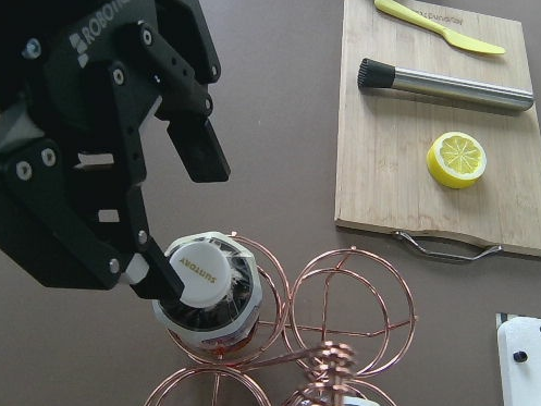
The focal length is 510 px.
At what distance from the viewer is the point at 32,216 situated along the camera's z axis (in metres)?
0.172

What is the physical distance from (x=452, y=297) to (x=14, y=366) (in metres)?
0.404

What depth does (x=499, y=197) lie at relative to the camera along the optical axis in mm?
544

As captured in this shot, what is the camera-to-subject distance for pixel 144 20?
219 mm

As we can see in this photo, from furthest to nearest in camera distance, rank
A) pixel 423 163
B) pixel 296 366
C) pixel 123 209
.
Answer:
pixel 423 163 → pixel 296 366 → pixel 123 209

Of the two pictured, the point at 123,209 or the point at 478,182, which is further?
the point at 478,182

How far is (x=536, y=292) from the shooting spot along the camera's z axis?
1.702ft

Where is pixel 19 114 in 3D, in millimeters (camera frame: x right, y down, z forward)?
(-89, -31, 180)

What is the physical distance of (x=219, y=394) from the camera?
0.431 m

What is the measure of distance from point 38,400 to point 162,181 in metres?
0.223

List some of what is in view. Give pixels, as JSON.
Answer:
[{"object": "white cap", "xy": [206, 267]}]

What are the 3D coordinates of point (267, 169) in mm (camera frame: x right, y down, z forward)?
(-3, -36, 534)

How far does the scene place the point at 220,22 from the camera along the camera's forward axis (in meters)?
0.612

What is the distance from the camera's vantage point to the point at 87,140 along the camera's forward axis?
197mm

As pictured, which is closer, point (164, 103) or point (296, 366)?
point (164, 103)

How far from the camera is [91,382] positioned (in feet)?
1.379

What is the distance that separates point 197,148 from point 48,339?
25.3 centimetres

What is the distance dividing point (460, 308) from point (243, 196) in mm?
243
